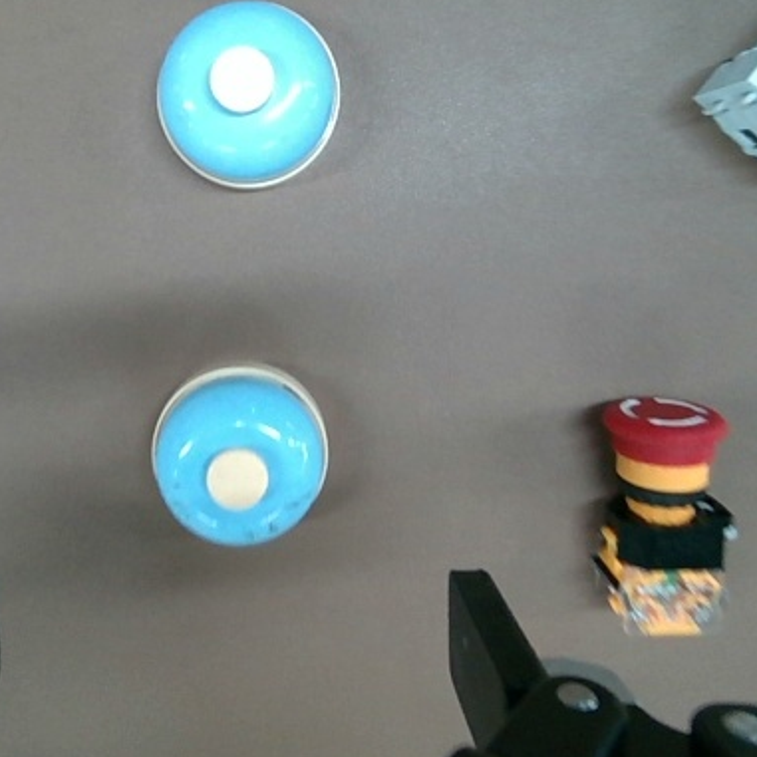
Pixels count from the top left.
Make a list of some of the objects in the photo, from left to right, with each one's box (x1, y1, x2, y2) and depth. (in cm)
blue round lid: [153, 368, 328, 546], 25.2 cm
blue round lid: [157, 0, 340, 189], 23.6 cm
red emergency stop button: [604, 397, 729, 467], 25.2 cm

